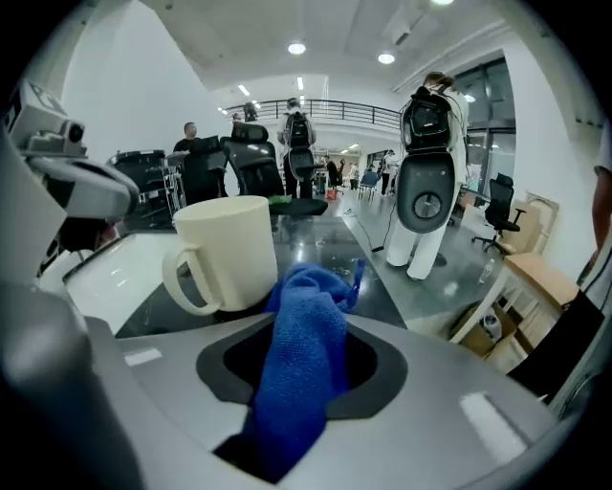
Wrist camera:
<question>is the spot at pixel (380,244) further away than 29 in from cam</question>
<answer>Yes.</answer>
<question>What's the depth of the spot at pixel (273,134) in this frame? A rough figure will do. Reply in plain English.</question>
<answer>Seen from the camera, the spot at pixel (273,134) lies at a depth of 4.60 m.</answer>
